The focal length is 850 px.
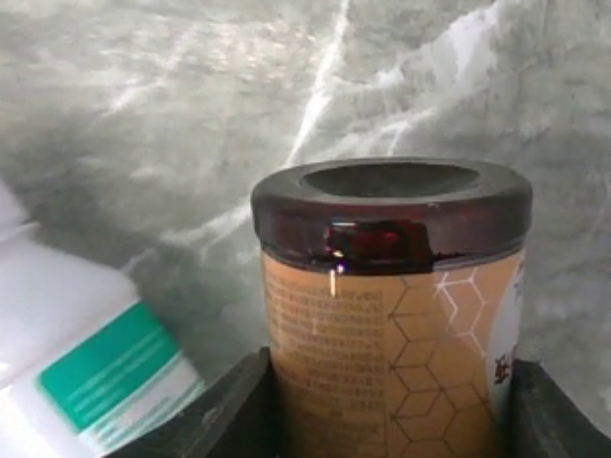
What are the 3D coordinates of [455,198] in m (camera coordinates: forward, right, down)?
(0.118, 0.021, -0.004)

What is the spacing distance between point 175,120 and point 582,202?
0.093 meters

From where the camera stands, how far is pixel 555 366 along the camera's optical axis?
19.0 cm

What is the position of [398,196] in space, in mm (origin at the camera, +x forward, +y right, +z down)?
(121, 14, -5)

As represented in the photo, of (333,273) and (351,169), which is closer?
(333,273)

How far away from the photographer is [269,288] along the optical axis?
0.437 feet

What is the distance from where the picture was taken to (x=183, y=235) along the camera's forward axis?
204 mm

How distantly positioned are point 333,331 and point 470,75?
8.1 cm

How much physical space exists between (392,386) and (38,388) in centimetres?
8.2

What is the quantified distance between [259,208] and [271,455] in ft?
0.126

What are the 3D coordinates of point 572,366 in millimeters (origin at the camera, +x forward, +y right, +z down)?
(189, 62, 32)

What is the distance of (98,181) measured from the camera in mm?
206

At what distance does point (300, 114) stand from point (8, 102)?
0.223ft

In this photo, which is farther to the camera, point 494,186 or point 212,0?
point 212,0

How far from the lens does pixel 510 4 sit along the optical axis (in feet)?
0.574

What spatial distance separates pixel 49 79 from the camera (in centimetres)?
20.3

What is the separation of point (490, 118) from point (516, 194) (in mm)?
62

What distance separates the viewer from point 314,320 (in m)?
0.124

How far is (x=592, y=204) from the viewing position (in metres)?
0.180

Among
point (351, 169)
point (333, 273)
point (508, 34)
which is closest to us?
point (333, 273)

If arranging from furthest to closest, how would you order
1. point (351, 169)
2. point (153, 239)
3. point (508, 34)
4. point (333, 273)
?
point (153, 239) → point (508, 34) → point (351, 169) → point (333, 273)

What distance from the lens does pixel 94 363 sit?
6.88 inches

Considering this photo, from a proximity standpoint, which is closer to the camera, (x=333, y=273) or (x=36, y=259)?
(x=333, y=273)
